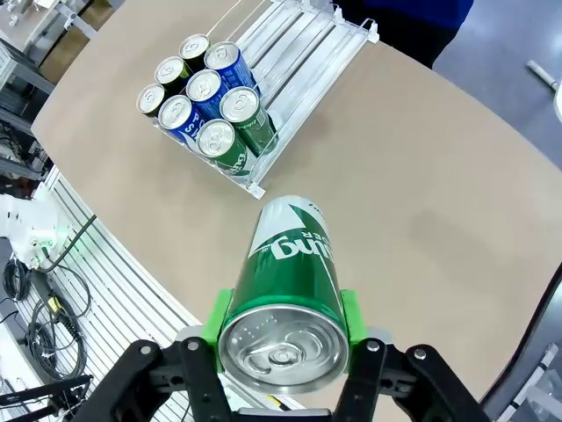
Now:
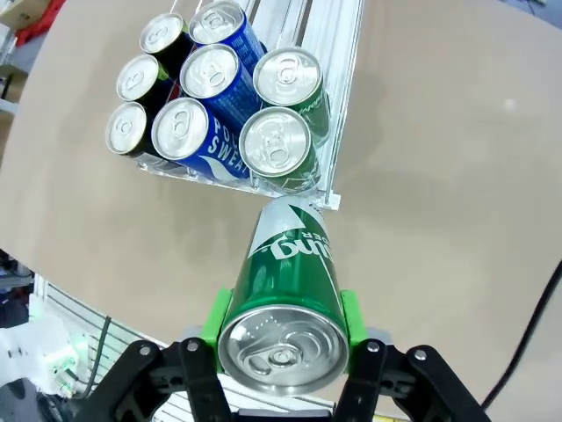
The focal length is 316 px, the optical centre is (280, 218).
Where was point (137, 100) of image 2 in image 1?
[163, 84]
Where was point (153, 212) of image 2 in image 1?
[151, 155]
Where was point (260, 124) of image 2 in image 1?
[213, 126]
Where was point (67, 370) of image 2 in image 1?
[43, 248]
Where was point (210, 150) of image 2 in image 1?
[186, 130]
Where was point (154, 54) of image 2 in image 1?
[185, 60]
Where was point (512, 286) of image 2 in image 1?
[364, 306]
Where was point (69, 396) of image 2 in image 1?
[35, 268]
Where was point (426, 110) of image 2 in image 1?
[350, 156]
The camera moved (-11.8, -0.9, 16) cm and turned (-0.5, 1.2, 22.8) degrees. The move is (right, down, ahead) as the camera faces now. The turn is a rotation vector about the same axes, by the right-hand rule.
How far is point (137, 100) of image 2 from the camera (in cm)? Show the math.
Match in image 1: (163, 84)
Lens distortion: too large to triangulate
Depth by eye ≈ 26.7 cm
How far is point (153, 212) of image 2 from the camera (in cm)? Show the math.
Match in image 1: (151, 155)
Lens distortion: too large to triangulate
Depth by eye ≈ 39.4 cm
